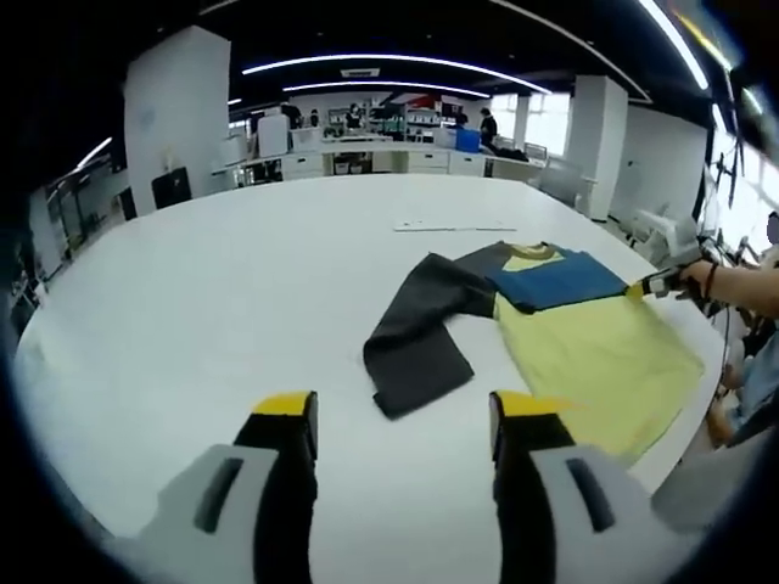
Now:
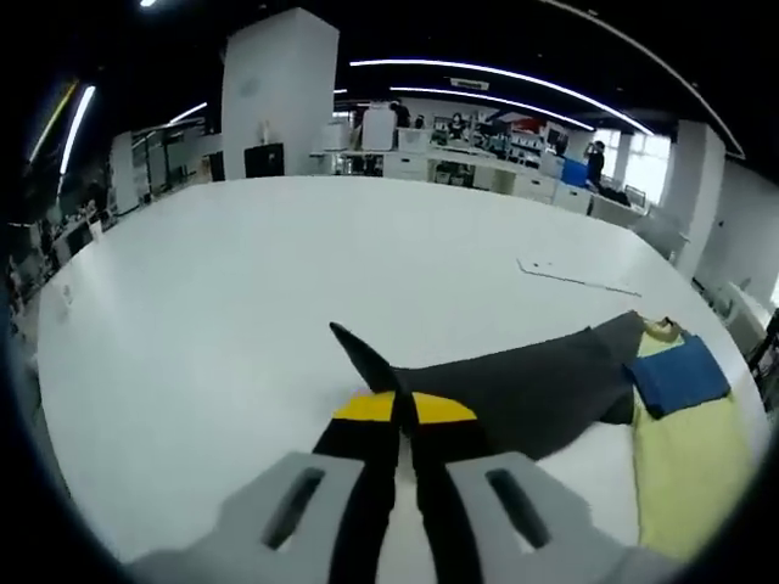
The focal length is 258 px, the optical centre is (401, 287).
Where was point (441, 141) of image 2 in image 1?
[337, 134]
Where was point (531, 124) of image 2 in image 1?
[426, 101]
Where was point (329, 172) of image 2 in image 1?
[232, 186]
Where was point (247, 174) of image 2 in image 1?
[157, 205]
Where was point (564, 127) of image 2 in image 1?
[459, 98]
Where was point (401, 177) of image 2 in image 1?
[299, 177]
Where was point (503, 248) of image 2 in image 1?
[380, 218]
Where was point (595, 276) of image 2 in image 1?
[468, 223]
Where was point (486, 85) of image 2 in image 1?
[376, 71]
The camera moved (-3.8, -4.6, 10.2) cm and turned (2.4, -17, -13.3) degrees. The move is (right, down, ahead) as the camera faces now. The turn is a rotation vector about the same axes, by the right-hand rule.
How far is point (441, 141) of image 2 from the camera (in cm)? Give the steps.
In image 1: (337, 134)
Lens distortion: too large to triangulate
Depth by eye ≈ 424.2 cm
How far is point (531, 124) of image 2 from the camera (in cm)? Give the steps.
In image 1: (426, 101)
Lens distortion: too large to triangulate
Depth by eye ≈ 464.9 cm
